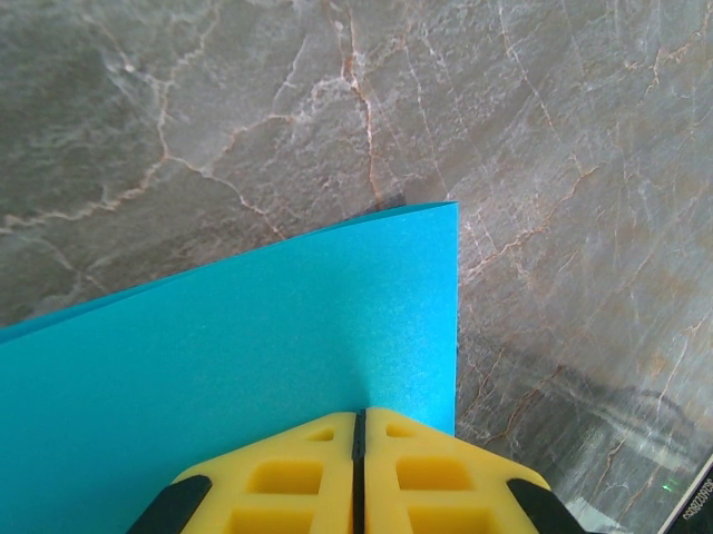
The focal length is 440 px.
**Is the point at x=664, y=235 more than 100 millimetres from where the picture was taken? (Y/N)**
Y

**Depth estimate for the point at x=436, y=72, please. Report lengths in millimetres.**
Somewhere near 81 millimetres.

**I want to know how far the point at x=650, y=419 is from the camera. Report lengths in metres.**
About 0.216 metres from the camera.

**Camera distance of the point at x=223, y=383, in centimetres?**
6.9 centimetres.

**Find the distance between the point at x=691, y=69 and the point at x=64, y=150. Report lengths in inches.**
~7.0 inches

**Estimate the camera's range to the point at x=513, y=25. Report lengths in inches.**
Its depth is about 3.5 inches.

